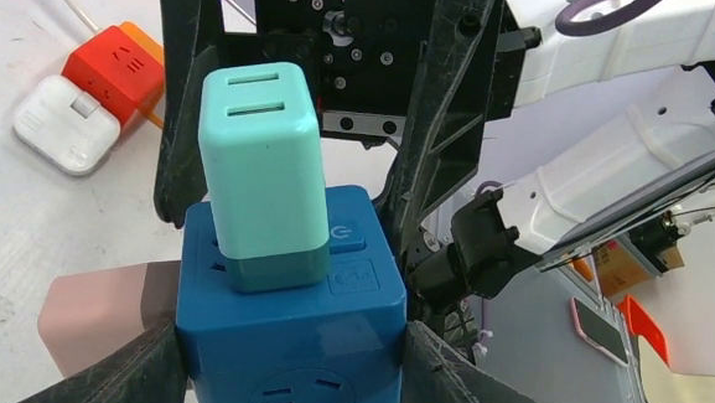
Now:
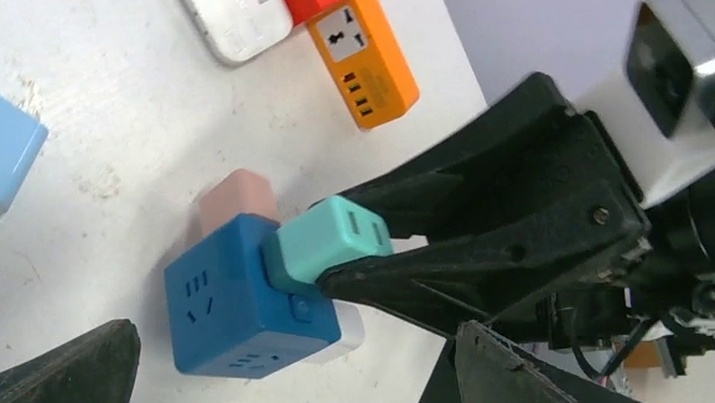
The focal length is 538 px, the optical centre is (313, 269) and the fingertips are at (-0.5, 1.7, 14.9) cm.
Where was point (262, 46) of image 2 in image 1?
[101, 150]
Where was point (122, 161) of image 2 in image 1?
[9, 288]
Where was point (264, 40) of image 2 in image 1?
[100, 144]
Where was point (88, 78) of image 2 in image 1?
out of view
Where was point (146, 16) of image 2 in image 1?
out of view
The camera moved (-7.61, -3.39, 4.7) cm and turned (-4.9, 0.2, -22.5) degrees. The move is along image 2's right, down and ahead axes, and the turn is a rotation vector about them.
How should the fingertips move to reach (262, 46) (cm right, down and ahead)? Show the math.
Same point in image 1: (101, 150)
Lens distortion: small
Corrected for the turn = (101, 150) rotated by (4.9, -0.2, 22.5) degrees = (165, 26)
Shift in x = 165 - 262 = -97 px
Pixels from centre = 165 - 313 = -148 px
Depth = (focal length * move right - pixels from centre * move ahead) / shift = (538 * (-7.61) - (-148) * 4.7) / (-97) = (-4094.18 - (-695.6)) / (-97) = -3398.58 / (-97) = 35.0 cm
Right of the camera = (x - centre x) * depth / focal length = (262 - 313) * 35.0 / 538 = -3.3 cm
Down from the camera = (y - centre y) * depth / focal length = (46 - 269) * 35.0 / 538 = -14.5 cm
From the fingertips = (right, down, depth) - fingertips = (-3.3, -14.5, 35.0) - (-0.5, 1.7, 14.9) = (-2.8, -16.2, 20.1) cm
Between the fingers? no
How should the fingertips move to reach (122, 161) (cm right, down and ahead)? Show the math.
Same point in image 1: (9, 288)
Lens distortion: small
Corrected for the turn = (9, 288) rotated by (4.9, -0.2, 22.5) degrees = (29, 123)
Shift in x = 29 - 122 = -93 px
Pixels from centre = 29 - 313 = -284 px
Depth = (focal length * move right - pixels from centre * move ahead) / shift = (538 * (-7.61) - (-284) * 4.7) / (-93) = (-4094.18 - (-1334.8)) / (-93) = -2759.38 / (-93) = 29.7 cm
Right of the camera = (x - centre x) * depth / focal length = (122 - 313) * 29.7 / 538 = -10.5 cm
Down from the camera = (y - centre y) * depth / focal length = (161 - 269) * 29.7 / 538 = -6.0 cm
From the fingertips = (right, down, depth) - fingertips = (-10.5, -6.0, 29.7) - (-0.5, 1.7, 14.9) = (-10.0, -7.7, 14.8) cm
Between the fingers? no
